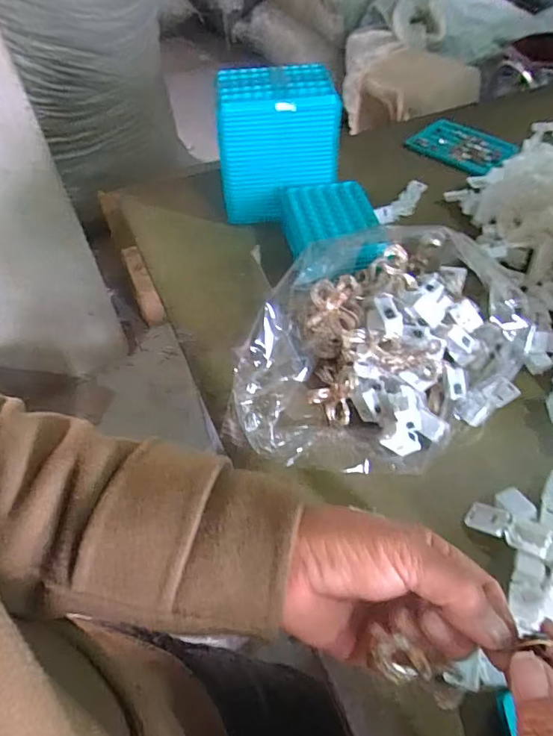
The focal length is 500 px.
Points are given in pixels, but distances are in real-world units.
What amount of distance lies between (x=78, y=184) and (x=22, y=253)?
0.515m

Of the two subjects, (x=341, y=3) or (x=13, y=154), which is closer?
(x=13, y=154)

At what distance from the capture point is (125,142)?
57.29 inches

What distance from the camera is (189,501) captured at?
0.251 metres

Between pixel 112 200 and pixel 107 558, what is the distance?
1206 millimetres

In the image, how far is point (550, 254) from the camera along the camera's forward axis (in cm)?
49.8

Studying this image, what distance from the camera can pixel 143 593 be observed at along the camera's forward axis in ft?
0.800

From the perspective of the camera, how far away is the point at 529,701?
0.193m

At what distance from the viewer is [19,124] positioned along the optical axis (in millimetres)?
860

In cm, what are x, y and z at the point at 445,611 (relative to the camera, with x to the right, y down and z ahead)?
(7.6, 10.9, 22.3)

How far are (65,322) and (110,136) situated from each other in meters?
0.574

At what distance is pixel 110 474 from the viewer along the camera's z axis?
266 millimetres

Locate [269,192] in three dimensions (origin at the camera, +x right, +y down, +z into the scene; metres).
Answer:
(-0.008, -0.199, 0.561)

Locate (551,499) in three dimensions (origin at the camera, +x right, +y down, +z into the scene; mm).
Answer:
(199, 95, 360)

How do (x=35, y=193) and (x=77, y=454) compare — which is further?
(x=35, y=193)

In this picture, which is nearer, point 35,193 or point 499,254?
point 499,254

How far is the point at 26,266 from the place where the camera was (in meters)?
1.034

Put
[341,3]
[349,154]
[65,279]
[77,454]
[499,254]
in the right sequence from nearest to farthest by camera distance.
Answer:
[77,454] < [499,254] < [349,154] < [65,279] < [341,3]

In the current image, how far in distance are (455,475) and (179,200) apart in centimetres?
47.2

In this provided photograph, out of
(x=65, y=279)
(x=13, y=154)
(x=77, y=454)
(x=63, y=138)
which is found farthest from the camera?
(x=63, y=138)

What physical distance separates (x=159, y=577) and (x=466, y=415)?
0.911ft

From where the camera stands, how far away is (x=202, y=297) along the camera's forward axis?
52.1 cm

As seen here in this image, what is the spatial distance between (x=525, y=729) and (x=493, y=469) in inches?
8.76
